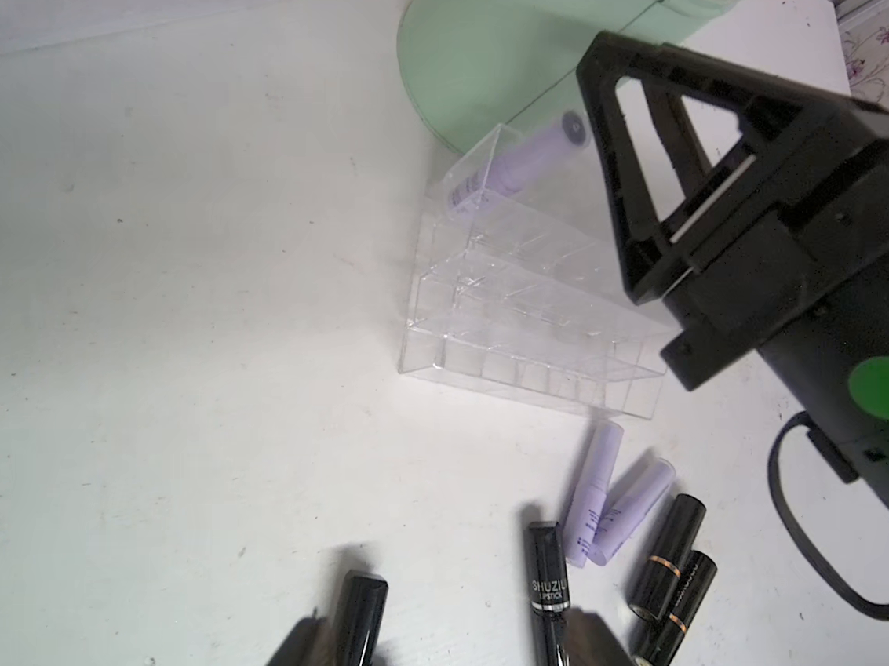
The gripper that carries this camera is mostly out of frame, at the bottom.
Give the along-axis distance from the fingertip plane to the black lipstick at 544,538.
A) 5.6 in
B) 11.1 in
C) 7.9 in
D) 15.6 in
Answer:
A
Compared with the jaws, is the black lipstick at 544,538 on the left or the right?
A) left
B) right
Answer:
B
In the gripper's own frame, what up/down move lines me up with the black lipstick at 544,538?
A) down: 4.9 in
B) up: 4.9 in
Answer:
A
